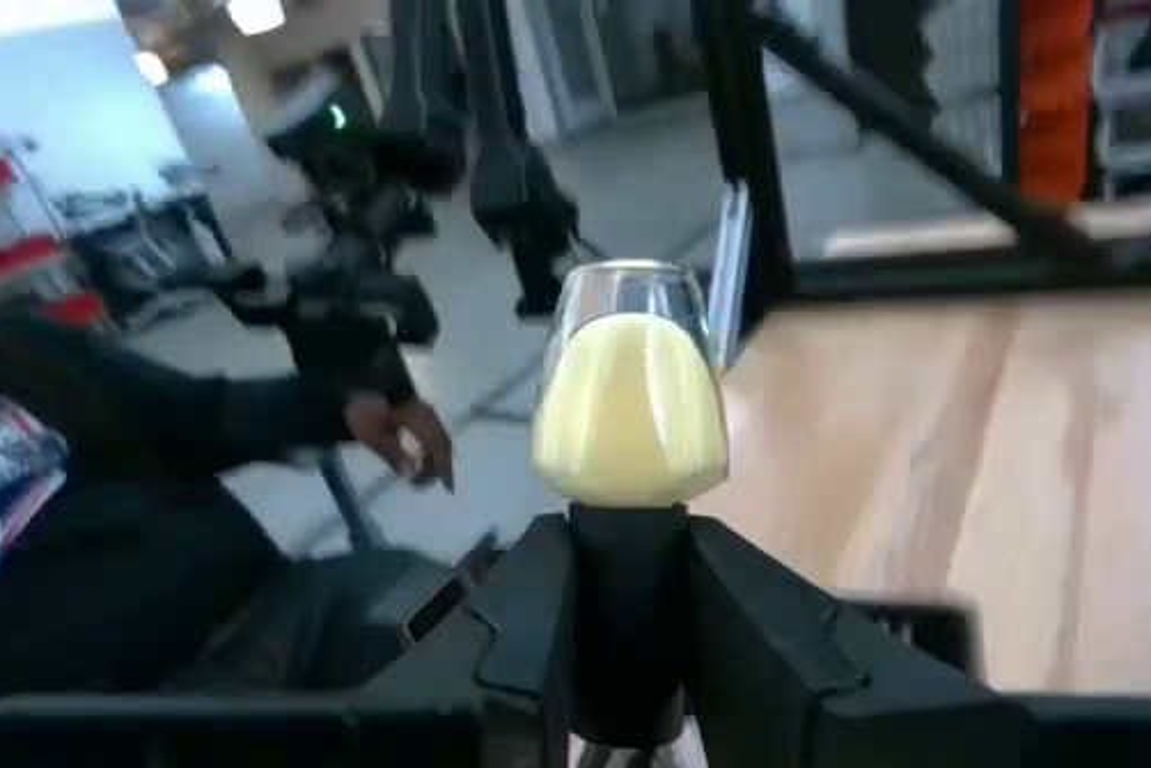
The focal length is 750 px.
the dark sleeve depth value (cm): 75.0
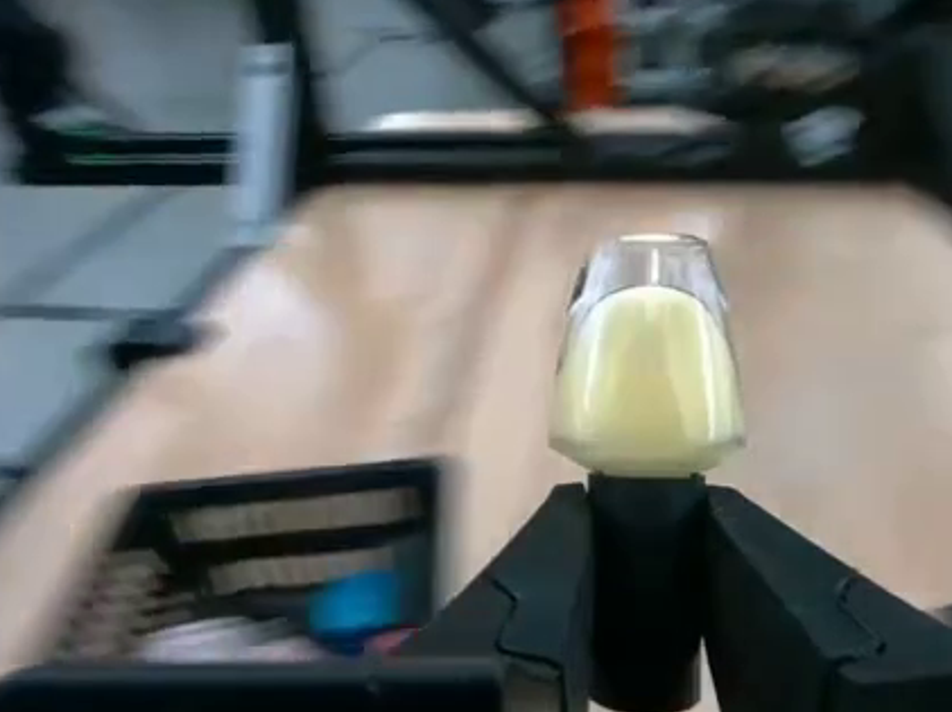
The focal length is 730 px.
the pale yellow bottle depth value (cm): 9.4
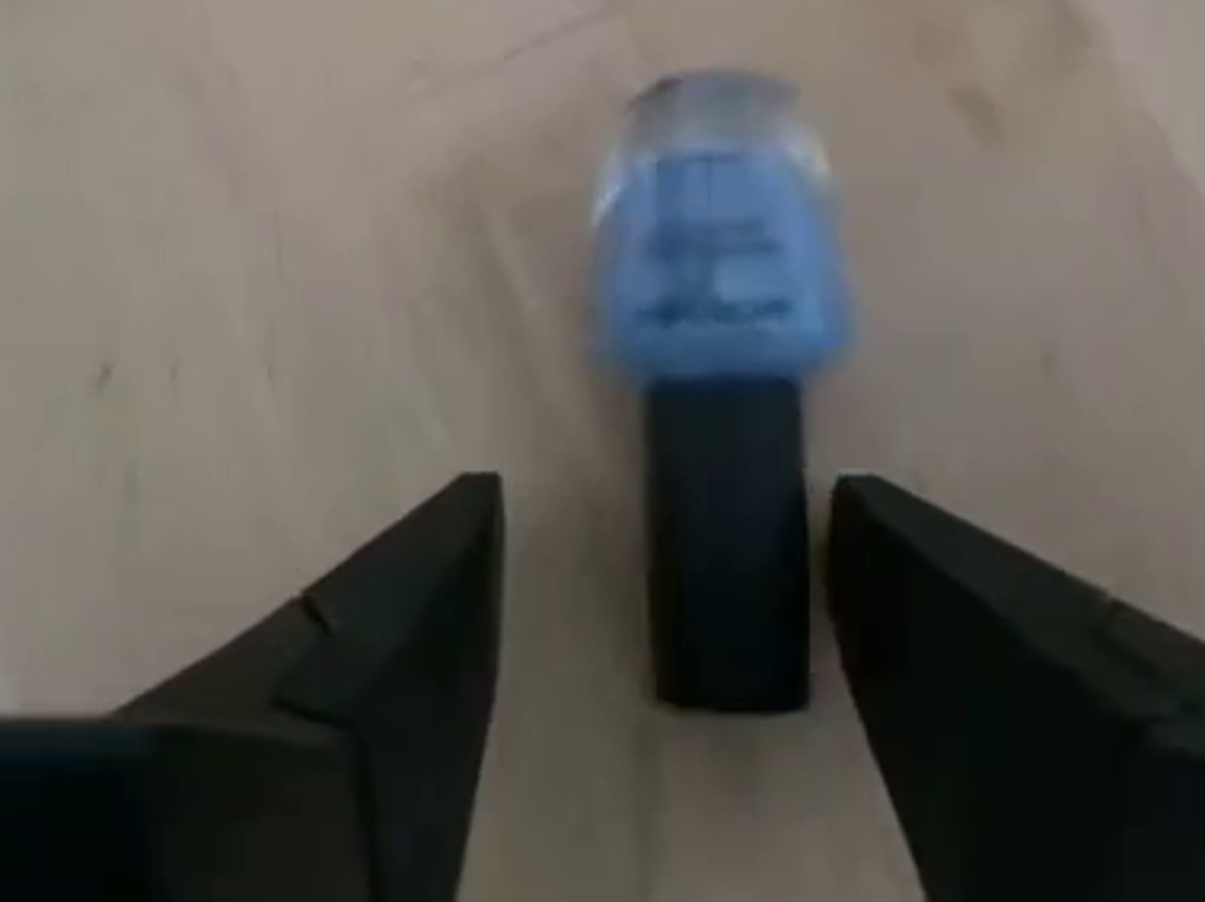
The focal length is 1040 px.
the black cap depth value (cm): 10.0
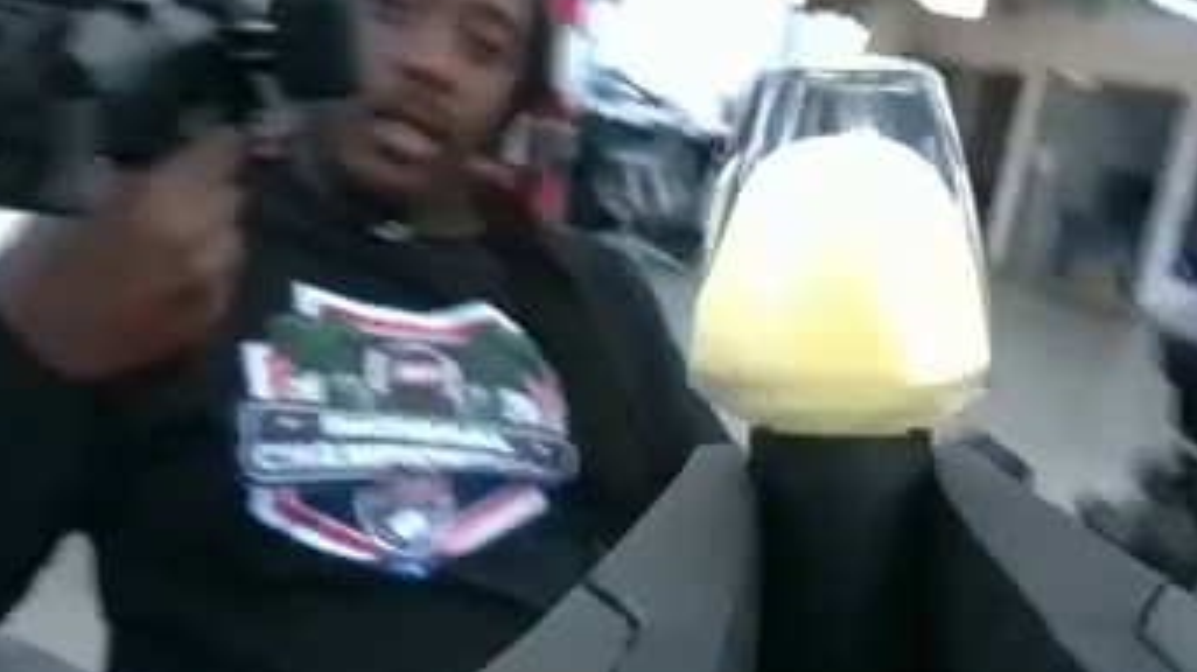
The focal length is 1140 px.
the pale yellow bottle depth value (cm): 9.2
